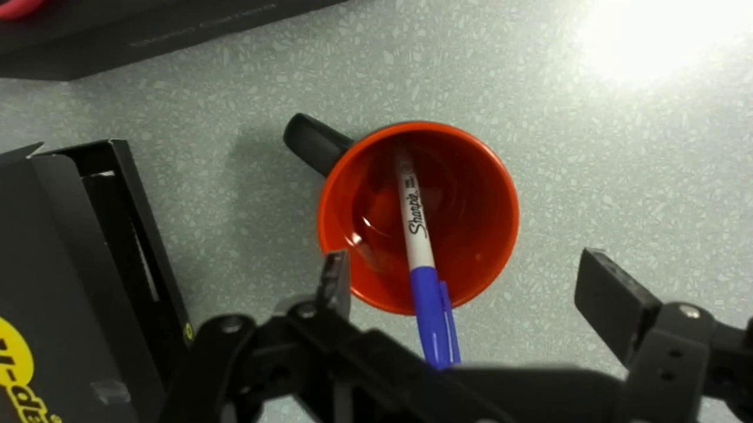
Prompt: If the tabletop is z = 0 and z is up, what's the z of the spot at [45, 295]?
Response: It's 0.058 metres up.

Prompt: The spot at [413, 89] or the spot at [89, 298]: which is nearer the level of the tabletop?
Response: It's the spot at [413, 89].

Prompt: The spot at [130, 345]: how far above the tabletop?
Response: Its height is 0.059 metres.

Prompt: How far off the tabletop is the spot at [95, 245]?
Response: Its height is 0.056 metres.

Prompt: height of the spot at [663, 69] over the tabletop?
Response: It's 0.000 metres up.

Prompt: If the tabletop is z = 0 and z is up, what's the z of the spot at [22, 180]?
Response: Its height is 0.062 metres.

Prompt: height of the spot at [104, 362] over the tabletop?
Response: Its height is 0.062 metres.

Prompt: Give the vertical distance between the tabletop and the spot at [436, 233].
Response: Its height is 0.016 metres.

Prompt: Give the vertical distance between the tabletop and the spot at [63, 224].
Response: It's 0.061 metres up.

